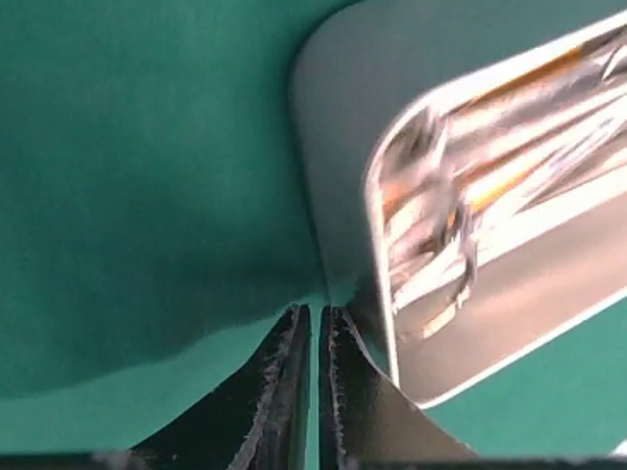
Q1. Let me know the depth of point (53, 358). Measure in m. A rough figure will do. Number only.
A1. 0.13

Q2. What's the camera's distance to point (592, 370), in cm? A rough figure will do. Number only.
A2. 28

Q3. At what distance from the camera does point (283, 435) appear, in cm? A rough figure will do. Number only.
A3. 8

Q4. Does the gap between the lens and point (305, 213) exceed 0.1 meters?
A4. yep

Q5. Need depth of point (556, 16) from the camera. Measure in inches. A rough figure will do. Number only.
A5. 4

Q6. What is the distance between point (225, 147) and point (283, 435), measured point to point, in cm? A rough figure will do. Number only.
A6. 6

